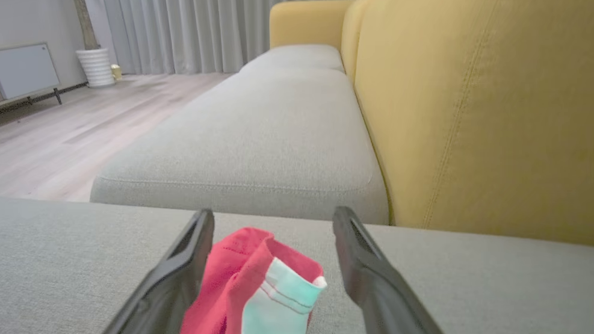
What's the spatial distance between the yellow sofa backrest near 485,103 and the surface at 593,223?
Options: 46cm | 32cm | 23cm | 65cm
23cm
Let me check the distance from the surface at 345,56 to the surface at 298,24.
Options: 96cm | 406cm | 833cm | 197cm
96cm
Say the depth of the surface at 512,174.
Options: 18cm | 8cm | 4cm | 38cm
38cm
